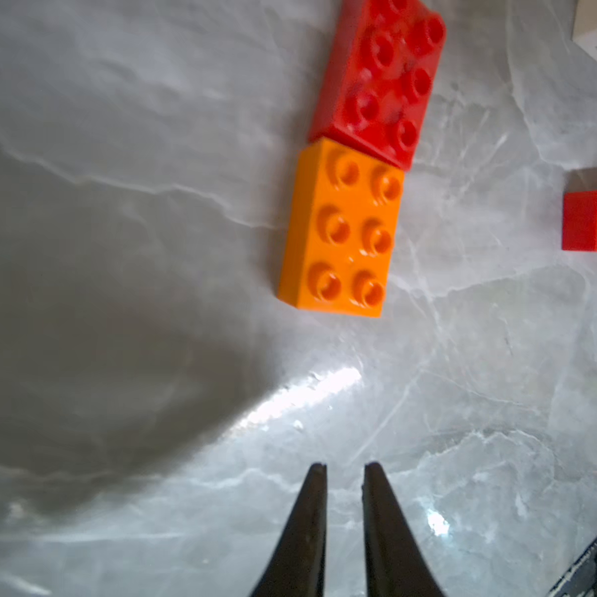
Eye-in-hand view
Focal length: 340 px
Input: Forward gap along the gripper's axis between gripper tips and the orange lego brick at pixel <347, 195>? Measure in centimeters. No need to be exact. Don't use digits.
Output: four centimetres
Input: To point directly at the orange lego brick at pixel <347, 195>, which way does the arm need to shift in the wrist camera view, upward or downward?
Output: up
